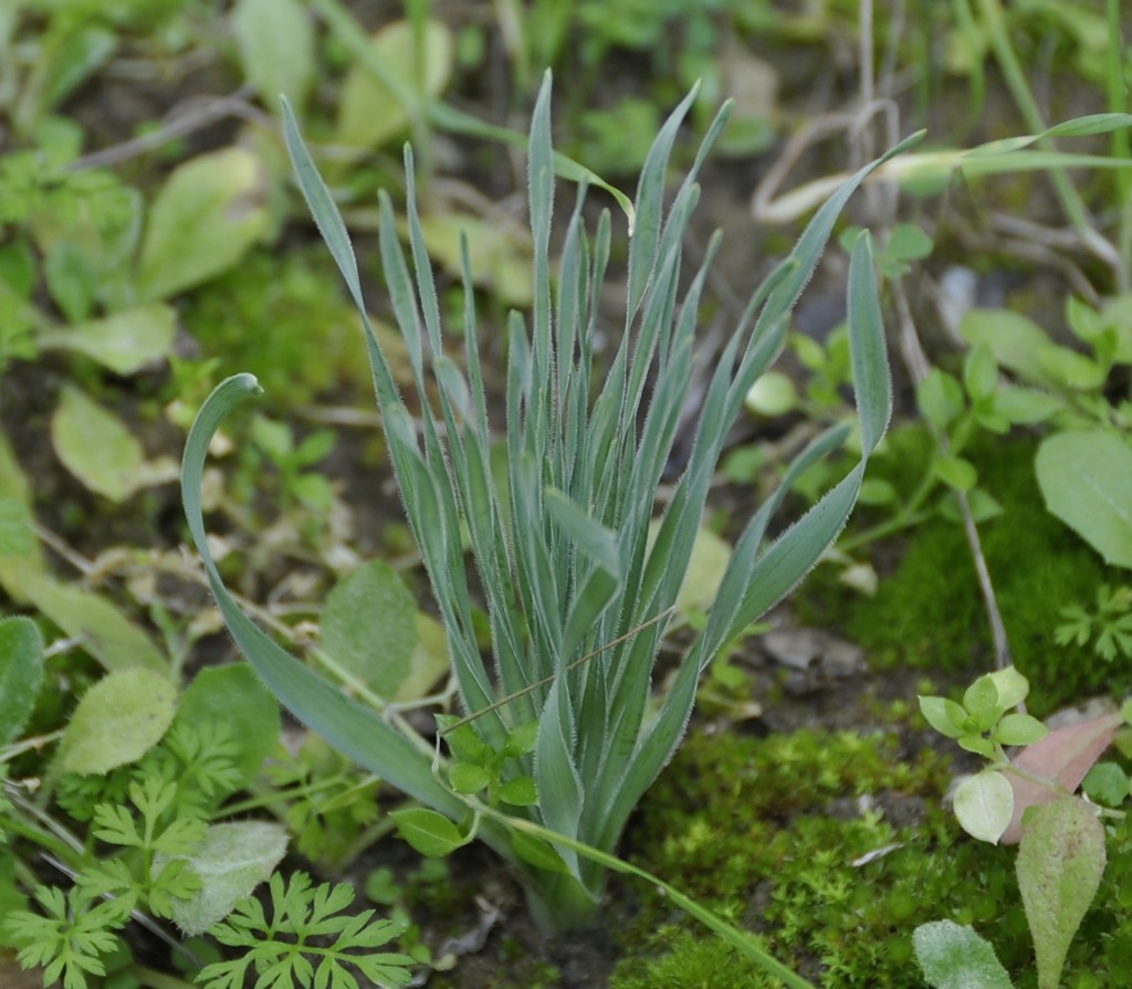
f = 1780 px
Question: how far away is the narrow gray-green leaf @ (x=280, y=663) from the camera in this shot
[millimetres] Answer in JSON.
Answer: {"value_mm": 278}

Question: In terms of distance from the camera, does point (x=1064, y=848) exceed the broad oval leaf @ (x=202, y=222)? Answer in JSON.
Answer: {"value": false}

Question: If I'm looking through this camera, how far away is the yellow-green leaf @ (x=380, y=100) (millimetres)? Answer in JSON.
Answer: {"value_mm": 428}

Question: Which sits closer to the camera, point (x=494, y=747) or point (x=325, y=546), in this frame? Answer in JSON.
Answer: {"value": "point (x=494, y=747)"}

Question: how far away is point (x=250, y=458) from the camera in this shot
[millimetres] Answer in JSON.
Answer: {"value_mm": 379}

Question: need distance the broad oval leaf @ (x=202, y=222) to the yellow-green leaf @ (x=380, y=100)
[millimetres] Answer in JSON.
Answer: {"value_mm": 59}

